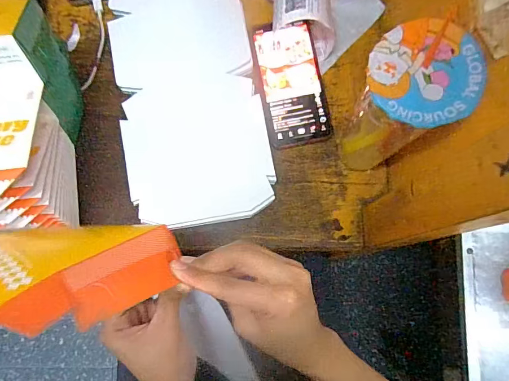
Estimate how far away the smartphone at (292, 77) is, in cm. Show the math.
Opposite edges: (278, 29), (303, 143)
Actual span parallel to the image plane ≈ 15.0 cm
Apparent span = √((303 - 278)² + (143 - 29)²) = 117 px
Focal length ≈ 370 px
Distance = focal length × actual span / apparent span = 370 × 15.0 / 117 = 47.4 cm
